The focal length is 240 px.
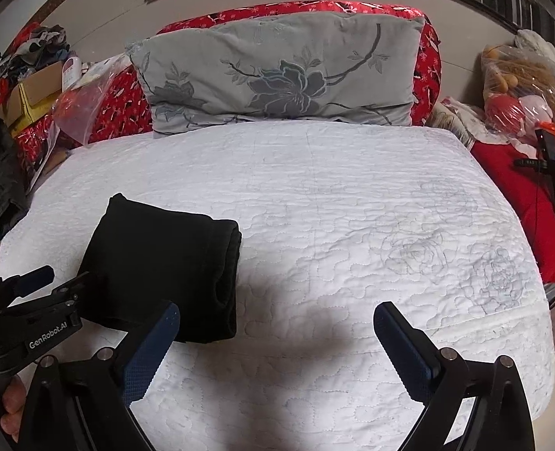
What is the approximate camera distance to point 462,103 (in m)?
0.62

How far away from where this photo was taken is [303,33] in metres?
0.36

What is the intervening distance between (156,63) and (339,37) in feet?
1.27

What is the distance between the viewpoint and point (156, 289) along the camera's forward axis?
7.29 inches

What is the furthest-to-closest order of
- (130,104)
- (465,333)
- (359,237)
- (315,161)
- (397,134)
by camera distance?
1. (130,104)
2. (397,134)
3. (315,161)
4. (359,237)
5. (465,333)

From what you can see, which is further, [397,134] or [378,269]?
[397,134]

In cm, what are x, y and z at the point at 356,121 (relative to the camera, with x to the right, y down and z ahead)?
(17.7, -23.4, 48.3)

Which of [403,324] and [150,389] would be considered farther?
[150,389]

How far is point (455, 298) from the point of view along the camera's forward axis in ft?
0.64

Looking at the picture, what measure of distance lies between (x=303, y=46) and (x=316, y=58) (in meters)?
0.04

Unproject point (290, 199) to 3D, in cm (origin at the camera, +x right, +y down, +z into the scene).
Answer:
(1.6, -3.3, 30.7)

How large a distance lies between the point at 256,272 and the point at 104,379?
0.642 ft

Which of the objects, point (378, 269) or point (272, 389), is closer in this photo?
point (272, 389)

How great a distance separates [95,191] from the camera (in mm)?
369

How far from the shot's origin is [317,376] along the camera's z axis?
0.17 m

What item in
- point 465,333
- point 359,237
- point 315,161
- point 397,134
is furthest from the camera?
point 397,134

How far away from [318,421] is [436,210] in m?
0.29

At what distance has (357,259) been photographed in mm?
241

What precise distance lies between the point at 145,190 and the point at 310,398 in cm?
36.4

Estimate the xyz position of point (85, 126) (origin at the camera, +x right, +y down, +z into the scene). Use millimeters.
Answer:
(-632, -336, 556)

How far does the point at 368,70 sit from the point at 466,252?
37.5 centimetres

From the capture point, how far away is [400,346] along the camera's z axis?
79mm

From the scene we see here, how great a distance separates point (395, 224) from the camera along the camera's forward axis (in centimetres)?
26.7
